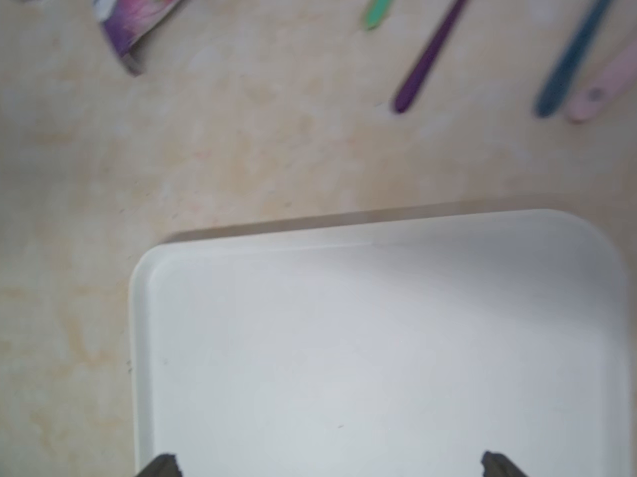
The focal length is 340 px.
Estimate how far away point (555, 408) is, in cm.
17.1
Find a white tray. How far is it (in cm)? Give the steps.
Position in the image: (378, 315)
Edge pixels: (134, 387), (631, 378)
Size in the image = √((631 − 134)² + (387 − 378)²) = 497 px
True size ≈ 32.1 cm
Depth = focal length × true size / size in the image = 340 × 32.1 / 497 = 22.0 cm
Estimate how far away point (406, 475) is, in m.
0.197
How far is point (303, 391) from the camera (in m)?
0.219
